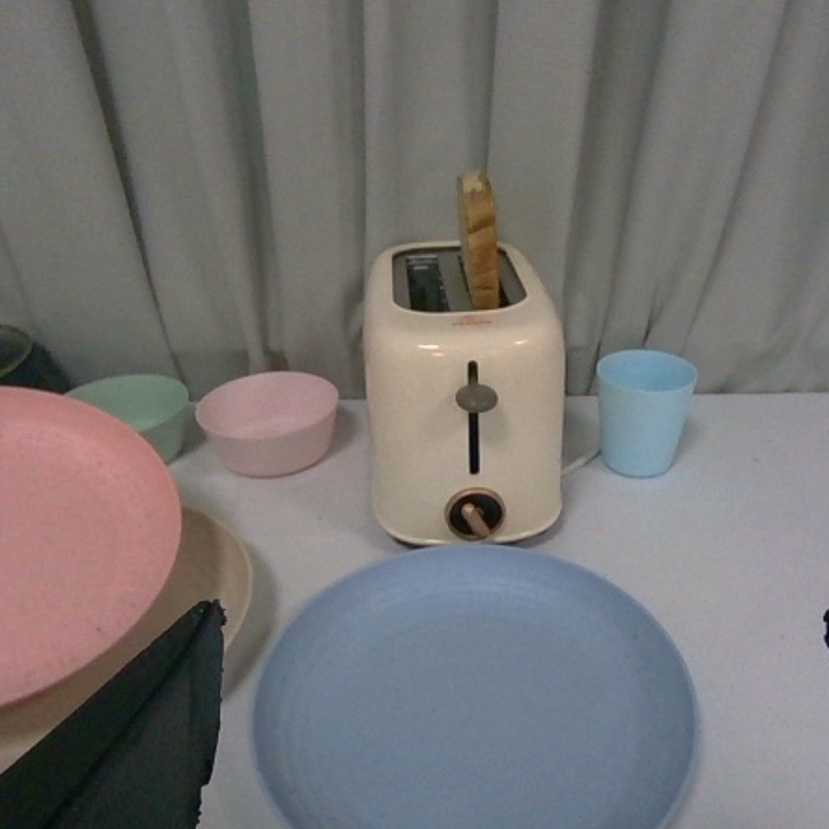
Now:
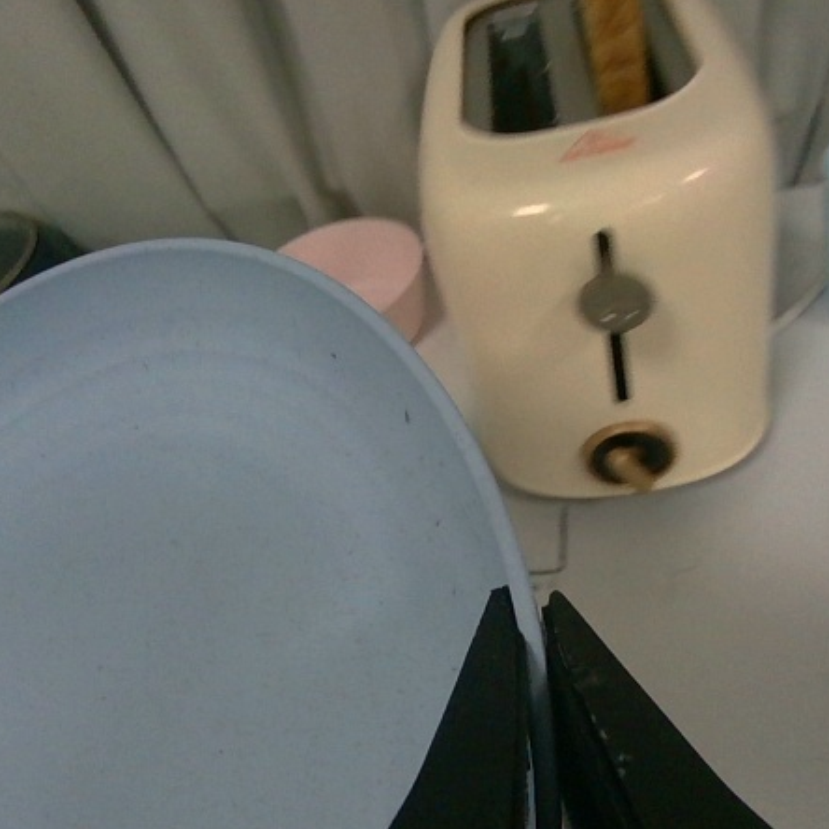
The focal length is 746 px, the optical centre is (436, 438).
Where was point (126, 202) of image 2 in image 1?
[108, 333]
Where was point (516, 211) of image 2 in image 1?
[421, 346]
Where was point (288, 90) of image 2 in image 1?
[259, 276]
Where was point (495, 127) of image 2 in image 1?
[411, 307]
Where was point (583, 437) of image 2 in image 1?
[447, 496]
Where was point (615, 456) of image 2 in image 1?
[466, 508]
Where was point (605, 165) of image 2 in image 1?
[475, 330]
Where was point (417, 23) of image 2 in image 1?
[357, 251]
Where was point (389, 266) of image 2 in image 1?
[308, 406]
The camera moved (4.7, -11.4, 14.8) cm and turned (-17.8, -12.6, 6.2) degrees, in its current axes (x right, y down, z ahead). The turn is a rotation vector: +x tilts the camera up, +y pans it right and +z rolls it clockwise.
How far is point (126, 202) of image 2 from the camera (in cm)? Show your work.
Match in image 1: (108, 333)
Lens distortion: small
Corrected for the turn = (108, 333) rotated by (17.8, 12.6, -6.2) degrees = (248, 124)
Parallax in x = 248 - 126 = 122 px
Pixels from centre = 248 - 436 = -188 px
Depth = (focal length * move right - pixels from centre * move ahead) / parallax = (746 * 4.7 - (-188) * 14.8) / 122 = (3506.2 - (-2782.4)) / 122 = 6288.6 / 122 = 51.5 cm
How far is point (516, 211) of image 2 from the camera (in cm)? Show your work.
Match in image 1: (421, 346)
Lens distortion: small
Corrected for the turn = (421, 346) rotated by (17.8, 12.6, -6.2) degrees = (570, 81)
Parallax in y = 81 - 211 = -130 px
Pixels from centre = 81 - 438 = -357 px
Depth = (focal length * move down - pixels from centre * move ahead) / parallax = (746 * (-11.4) - (-357) * 14.8) / (-130) = (-8504.4 - (-5283.6)) / (-130) = -3220.8 / (-130) = 24.8 cm
